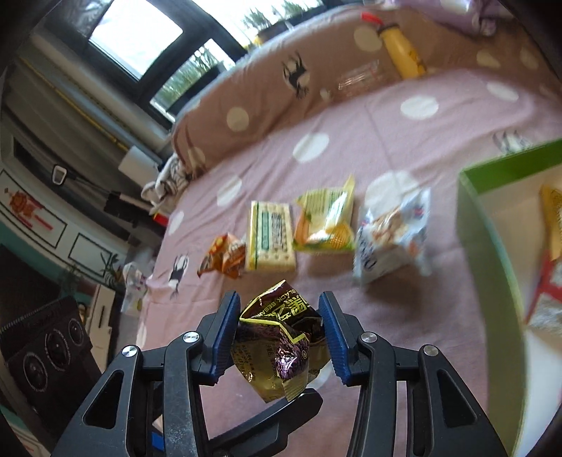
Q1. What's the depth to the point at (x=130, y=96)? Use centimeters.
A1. The camera is 87.5 centimeters from the point at (x=130, y=96).

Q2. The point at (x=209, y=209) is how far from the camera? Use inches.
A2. The point at (x=209, y=209) sits about 17.7 inches away.

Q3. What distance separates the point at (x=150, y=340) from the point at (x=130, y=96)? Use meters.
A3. Somewhere around 1.377 meters.

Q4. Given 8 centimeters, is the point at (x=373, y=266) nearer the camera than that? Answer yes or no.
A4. No.

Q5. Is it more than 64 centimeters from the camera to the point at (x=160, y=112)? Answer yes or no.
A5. Yes.

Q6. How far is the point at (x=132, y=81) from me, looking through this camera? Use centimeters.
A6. The depth is 80.4 centimeters.

